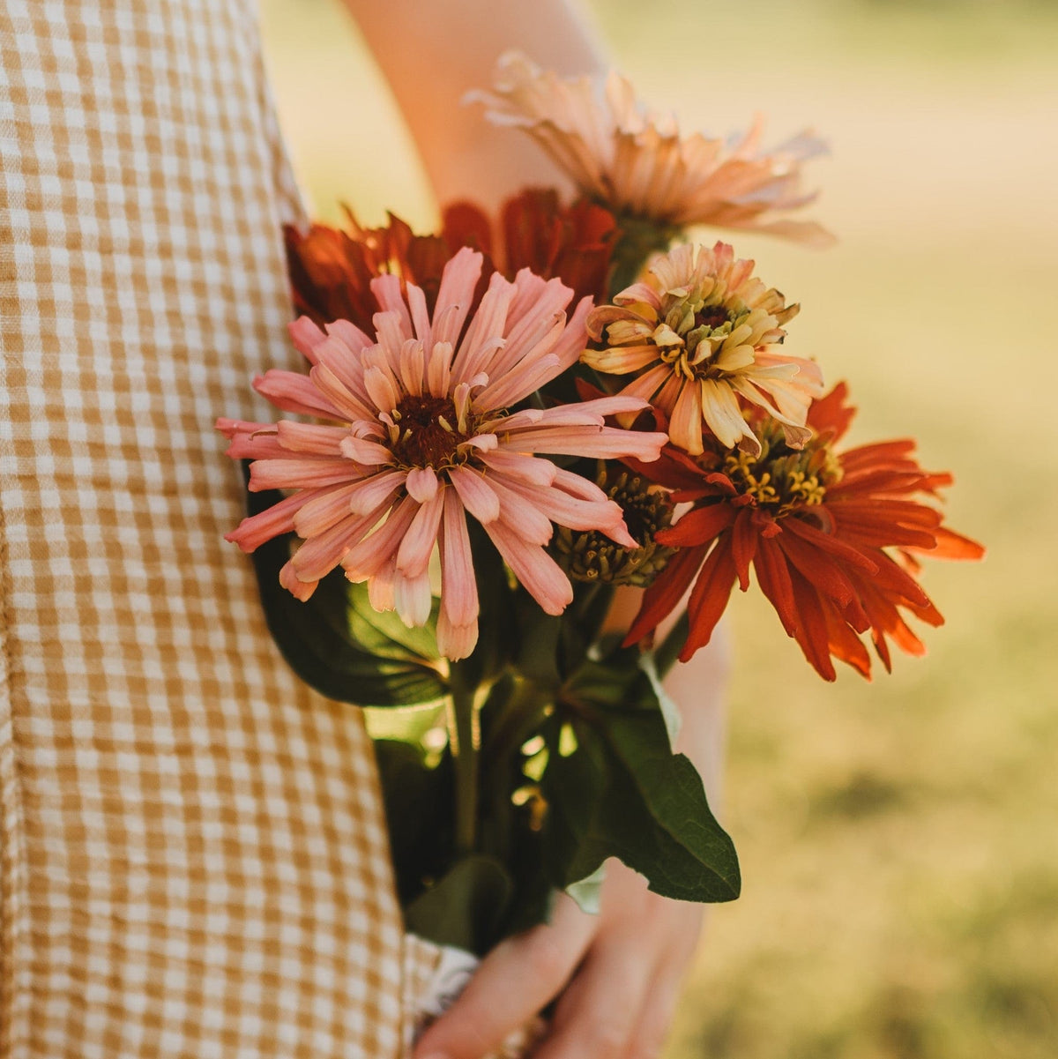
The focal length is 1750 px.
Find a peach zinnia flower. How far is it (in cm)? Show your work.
Position in the image: (433, 446)
Endpoints: (230, 538), (637, 398)
Apparent size = sqrt((637 - 230)^2 + (538 - 398)^2) = 430 px
True size ≈ 8.2 cm
Distance = focal length * true size / apparent size = 1750 * 8.2 / 430 = 33.4 cm
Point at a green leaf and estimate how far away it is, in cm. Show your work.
Position in the image: (631, 791)
Endpoints: (577, 674), (682, 899)
Apparent size = sqrt((682 - 577)^2 + (899 - 674)^2) = 248 px
True size ≈ 5.4 cm
Distance = focal length * true size / apparent size = 1750 * 5.4 / 248 = 38.1 cm
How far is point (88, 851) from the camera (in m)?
0.385
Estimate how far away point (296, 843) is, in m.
0.404
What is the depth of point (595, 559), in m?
0.349
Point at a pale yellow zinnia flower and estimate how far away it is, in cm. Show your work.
Position in the image: (653, 153)
Endpoints: (473, 93), (831, 236)
Apparent size = sqrt((831 - 473)^2 + (236 - 93)^2) = 386 px
True size ≈ 8.8 cm
Distance = focal length * true size / apparent size = 1750 * 8.8 / 386 = 39.9 cm
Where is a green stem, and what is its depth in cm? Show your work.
Position in the image: (464, 758)
Endpoints: (458, 665), (468, 852)
Apparent size = sqrt((468 - 458)^2 + (852 - 665)^2) = 187 px
True size ≈ 4.3 cm
Distance = focal length * true size / apparent size = 1750 * 4.3 / 187 = 40.2 cm
